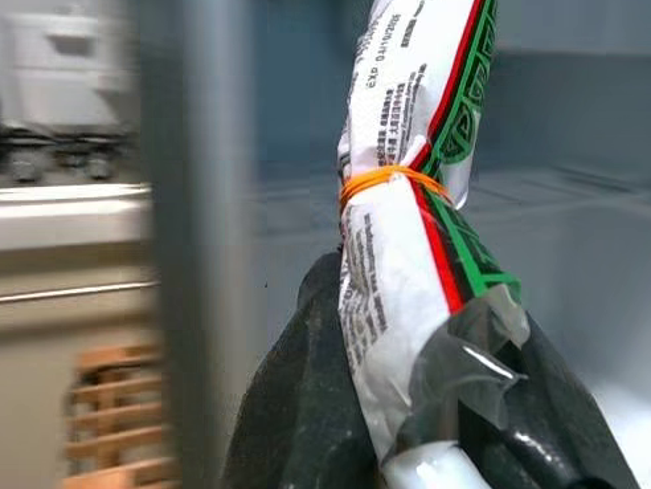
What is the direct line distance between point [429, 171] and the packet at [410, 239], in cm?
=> 2.3 cm
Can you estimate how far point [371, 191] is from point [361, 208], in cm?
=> 0.4 cm
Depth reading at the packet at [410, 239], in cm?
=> 6.3 cm
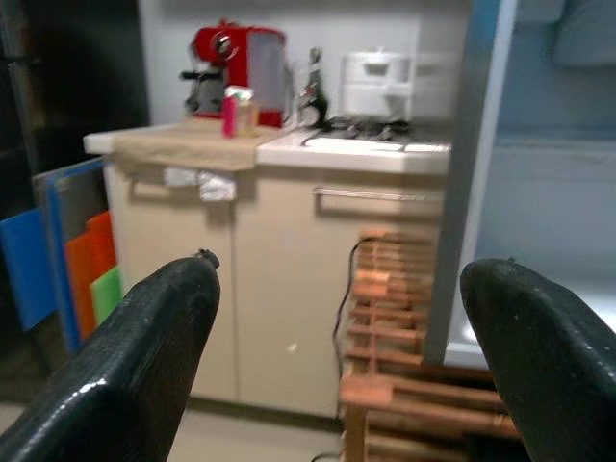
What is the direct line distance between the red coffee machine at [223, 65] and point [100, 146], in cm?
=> 41.7 cm
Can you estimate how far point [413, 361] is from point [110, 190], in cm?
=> 79.5 cm
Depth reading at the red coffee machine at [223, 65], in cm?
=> 109.6 cm
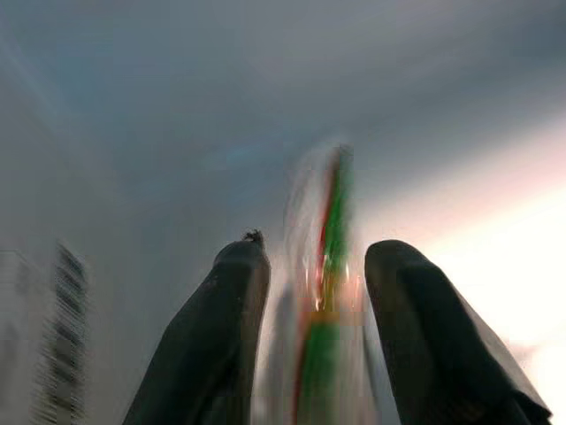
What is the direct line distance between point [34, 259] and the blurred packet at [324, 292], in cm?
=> 9.1 cm
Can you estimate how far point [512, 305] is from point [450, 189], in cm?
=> 6.4 cm
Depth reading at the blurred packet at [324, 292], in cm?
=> 12.0 cm
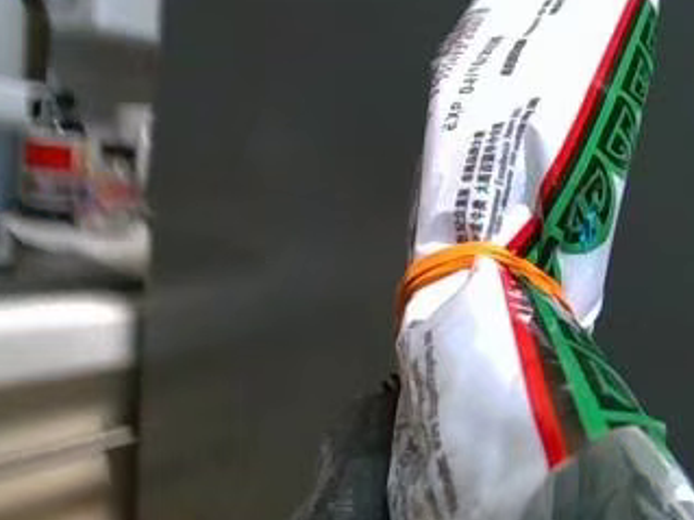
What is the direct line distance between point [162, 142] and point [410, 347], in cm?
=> 50.3 cm
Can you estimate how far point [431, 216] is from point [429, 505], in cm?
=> 4.4 cm
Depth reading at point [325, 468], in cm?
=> 7.7 cm
